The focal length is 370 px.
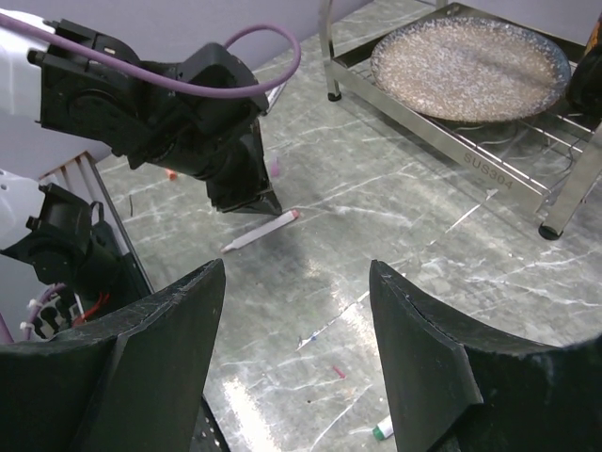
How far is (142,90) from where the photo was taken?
0.29 metres

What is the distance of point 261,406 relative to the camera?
0.38 m

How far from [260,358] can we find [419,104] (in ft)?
1.25

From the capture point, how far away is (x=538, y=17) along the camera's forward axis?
0.59m

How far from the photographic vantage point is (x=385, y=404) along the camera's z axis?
354 mm

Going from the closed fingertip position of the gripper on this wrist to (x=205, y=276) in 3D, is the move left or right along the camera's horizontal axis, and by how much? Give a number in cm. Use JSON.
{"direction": "left", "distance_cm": 2.9}

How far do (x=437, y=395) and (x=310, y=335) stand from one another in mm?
351

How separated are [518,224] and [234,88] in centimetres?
35.3

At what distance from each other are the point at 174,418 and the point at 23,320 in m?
0.54

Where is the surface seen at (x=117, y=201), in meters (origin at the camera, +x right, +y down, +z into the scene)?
(-0.308, -0.035, 0.592)

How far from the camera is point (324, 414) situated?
0.36 metres

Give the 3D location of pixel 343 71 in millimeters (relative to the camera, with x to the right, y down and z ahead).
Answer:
(54, -229, 552)

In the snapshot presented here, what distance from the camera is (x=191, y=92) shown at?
0.28 metres

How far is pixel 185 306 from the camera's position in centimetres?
10.3

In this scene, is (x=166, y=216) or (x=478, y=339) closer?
(x=478, y=339)

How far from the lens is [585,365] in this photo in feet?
0.12

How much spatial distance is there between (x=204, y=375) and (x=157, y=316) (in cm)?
4.3

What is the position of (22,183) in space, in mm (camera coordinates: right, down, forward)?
(-293, -42, 374)

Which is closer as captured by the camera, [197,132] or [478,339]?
[478,339]

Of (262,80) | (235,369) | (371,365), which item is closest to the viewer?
(371,365)

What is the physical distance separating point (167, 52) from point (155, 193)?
0.26m

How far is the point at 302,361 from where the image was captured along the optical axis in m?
0.39

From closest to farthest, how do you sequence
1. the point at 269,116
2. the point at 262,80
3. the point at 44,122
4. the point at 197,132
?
the point at 44,122
the point at 197,132
the point at 269,116
the point at 262,80

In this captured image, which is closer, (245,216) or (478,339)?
(478,339)

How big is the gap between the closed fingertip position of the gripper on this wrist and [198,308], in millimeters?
46

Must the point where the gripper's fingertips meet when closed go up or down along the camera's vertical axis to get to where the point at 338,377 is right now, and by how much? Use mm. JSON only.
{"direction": "down", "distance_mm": 138}

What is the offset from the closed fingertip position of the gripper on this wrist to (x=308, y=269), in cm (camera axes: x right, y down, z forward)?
(0.7, 3.8, 30.4)
